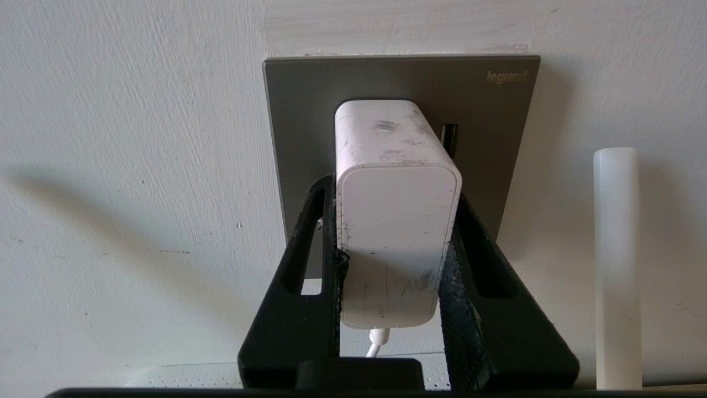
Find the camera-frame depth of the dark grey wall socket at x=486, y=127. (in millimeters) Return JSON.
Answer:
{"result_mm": 125}
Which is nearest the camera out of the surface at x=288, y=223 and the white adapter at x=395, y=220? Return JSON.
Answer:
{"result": "white adapter at x=395, y=220"}
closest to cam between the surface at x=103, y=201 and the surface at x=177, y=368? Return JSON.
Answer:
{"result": "surface at x=103, y=201"}
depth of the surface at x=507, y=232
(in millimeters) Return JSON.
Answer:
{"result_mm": 156}
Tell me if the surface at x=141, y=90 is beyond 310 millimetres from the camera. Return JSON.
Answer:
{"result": false}
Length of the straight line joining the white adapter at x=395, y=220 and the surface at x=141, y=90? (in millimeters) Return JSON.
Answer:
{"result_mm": 99}
